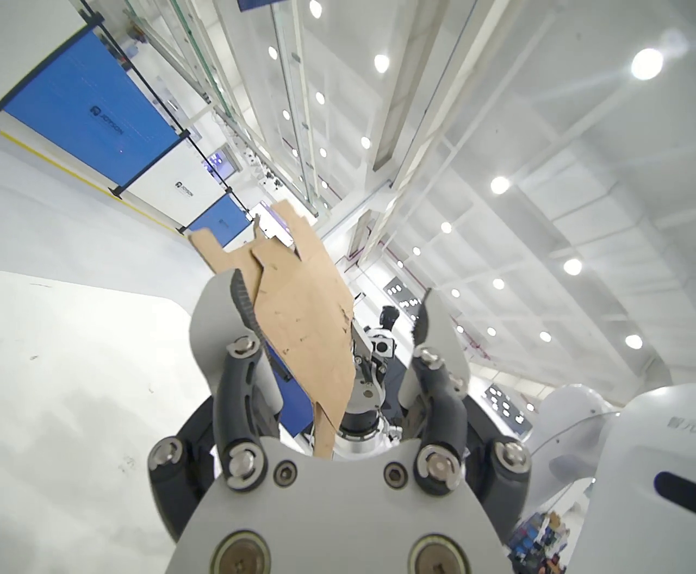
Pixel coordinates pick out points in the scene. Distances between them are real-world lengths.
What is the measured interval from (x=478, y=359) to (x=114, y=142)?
8386 mm

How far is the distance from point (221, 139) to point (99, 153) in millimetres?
3994

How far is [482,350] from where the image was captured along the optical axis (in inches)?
280.62

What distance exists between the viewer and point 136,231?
103.97 inches

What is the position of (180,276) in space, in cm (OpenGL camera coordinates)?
(-172.2, 18.4, -278.8)

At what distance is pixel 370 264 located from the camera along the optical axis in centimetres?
751.9

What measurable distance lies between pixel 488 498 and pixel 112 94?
11.143ft

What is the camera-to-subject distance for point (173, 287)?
244.0 cm

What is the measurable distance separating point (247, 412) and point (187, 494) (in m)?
0.025

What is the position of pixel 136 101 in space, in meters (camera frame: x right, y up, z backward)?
(-1.915, 1.817, -2.293)

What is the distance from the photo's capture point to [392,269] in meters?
7.442

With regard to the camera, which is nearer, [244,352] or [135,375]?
[244,352]

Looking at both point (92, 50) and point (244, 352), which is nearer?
point (244, 352)

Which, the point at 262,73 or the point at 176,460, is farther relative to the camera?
the point at 262,73

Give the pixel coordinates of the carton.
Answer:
[302,310]

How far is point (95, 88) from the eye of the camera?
77.18 inches

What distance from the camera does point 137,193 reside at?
10.060 ft

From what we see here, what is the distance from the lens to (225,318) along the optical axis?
96mm
